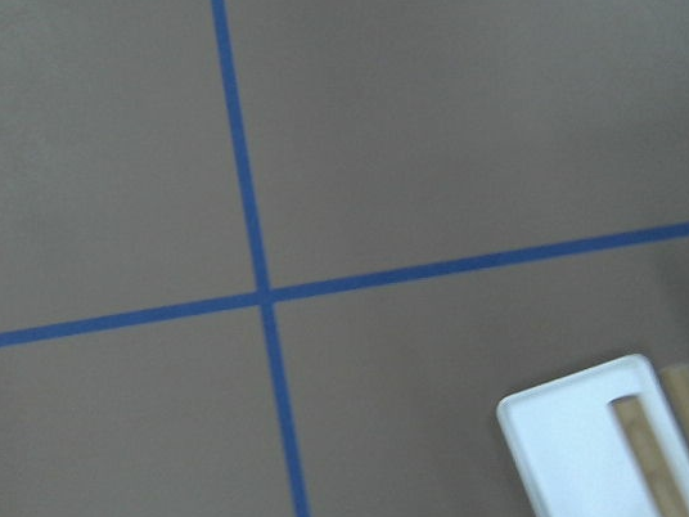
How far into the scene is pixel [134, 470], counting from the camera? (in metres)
Close to 0.401 meters.
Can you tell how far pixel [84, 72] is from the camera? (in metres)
Estimated at 0.449 meters.
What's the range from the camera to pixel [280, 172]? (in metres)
That's 0.432 meters.
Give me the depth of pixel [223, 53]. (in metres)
Depth: 0.448 meters.
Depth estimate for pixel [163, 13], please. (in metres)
Approximately 0.455 meters.
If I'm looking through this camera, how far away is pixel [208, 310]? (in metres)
Looks like 0.417 meters.
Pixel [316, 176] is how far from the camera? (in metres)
Estimated at 0.431 meters.
